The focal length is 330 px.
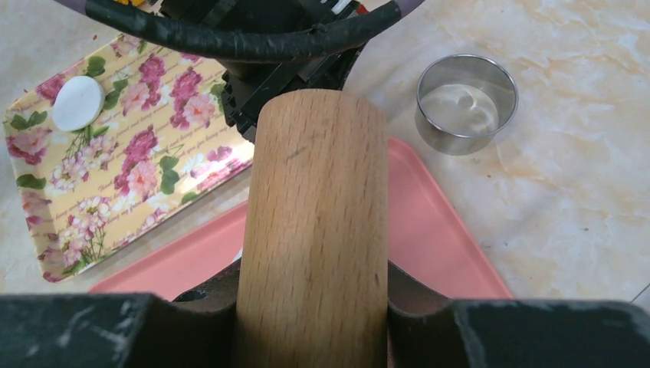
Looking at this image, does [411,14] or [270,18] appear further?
[411,14]

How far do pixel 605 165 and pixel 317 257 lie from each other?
10.74 inches

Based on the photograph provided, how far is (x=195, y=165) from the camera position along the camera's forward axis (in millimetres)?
296

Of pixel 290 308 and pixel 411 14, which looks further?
pixel 411 14

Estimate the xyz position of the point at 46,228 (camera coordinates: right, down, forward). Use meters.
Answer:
(-0.254, 0.039, 0.298)

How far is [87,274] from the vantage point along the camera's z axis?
11.26 inches

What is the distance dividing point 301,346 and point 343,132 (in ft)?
0.148

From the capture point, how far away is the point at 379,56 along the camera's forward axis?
11.88 inches

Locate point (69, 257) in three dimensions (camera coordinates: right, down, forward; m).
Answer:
(-0.228, 0.063, 0.292)

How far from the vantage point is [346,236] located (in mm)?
69

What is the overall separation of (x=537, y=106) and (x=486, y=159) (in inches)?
2.44

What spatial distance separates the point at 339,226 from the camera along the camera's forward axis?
69 millimetres

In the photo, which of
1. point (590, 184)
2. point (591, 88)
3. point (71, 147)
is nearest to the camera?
point (590, 184)

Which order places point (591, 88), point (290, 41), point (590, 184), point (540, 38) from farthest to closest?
point (540, 38), point (591, 88), point (590, 184), point (290, 41)

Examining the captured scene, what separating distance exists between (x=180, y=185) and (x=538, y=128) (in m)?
0.301

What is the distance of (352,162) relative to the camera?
0.244 feet

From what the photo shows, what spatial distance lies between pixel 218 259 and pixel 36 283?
176 millimetres

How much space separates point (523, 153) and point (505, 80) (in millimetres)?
58

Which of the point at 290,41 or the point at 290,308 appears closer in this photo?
the point at 290,308

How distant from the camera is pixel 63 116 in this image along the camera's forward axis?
33.7 cm

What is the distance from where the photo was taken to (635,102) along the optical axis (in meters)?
0.251

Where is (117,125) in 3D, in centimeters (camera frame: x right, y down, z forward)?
(-20.4, -6.0, 32.3)

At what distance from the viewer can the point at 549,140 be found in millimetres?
253
